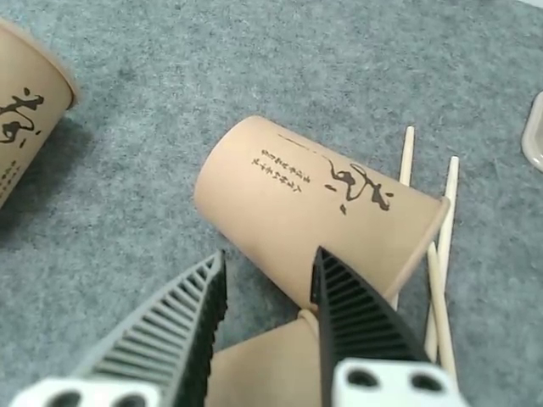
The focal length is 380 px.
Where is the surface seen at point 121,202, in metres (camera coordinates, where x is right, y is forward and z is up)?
(-0.076, 0.204, 0.000)

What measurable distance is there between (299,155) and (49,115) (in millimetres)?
121

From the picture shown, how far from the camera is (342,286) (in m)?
0.103

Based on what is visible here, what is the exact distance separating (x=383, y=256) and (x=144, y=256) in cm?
11.9

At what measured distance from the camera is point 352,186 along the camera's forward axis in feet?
0.459

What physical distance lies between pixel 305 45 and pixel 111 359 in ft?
0.751

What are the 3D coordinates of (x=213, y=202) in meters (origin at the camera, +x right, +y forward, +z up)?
(-0.021, 0.160, 0.000)

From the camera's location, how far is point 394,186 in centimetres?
14.2

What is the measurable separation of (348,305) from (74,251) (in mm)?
149

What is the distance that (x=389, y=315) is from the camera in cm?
9.1

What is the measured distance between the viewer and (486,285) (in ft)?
0.668

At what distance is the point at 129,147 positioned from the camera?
0.711ft

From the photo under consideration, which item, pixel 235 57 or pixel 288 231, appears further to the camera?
pixel 235 57

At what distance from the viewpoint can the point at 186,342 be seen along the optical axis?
91 mm

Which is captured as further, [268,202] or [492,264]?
[492,264]

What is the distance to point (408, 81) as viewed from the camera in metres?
0.251

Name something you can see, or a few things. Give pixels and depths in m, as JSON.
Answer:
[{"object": "tipped paper cup", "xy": [314, 203], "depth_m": 0.140}]
